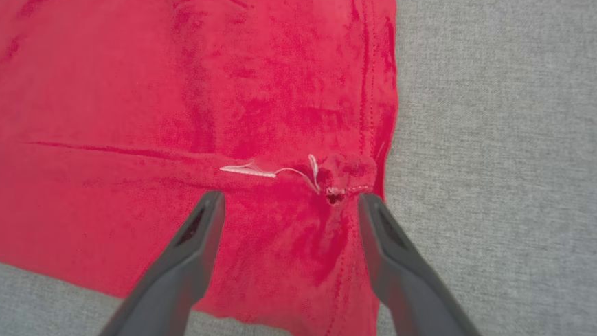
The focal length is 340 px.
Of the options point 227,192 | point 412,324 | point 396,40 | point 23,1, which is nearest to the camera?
point 412,324

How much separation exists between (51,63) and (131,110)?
0.085 metres

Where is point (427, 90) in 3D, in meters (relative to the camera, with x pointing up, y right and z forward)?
(0.039, 0.065, 0.174)

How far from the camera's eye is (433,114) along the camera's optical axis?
0.169m

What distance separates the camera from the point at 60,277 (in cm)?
16.5

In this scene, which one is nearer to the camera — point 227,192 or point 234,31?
point 227,192

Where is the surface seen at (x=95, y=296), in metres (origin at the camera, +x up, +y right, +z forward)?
(-0.066, -0.104, 0.164)

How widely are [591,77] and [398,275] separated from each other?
16.2cm

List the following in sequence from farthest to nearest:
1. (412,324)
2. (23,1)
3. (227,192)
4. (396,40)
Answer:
1. (23,1)
2. (396,40)
3. (227,192)
4. (412,324)

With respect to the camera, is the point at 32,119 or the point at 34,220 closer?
the point at 34,220

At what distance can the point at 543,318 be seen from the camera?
0.439 feet

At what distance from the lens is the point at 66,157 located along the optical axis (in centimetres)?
18.1

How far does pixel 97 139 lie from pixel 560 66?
9.80 inches

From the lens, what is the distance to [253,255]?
0.147 m

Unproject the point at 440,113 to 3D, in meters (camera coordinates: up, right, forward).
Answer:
(0.027, 0.069, 0.169)

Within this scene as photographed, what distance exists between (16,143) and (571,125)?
298 millimetres

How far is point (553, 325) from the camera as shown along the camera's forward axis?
13.2 centimetres

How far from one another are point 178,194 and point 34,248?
0.089 meters

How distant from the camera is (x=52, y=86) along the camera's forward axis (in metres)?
0.211

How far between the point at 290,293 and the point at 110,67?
18.1cm

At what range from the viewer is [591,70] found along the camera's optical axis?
0.167m

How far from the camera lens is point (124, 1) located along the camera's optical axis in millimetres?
231
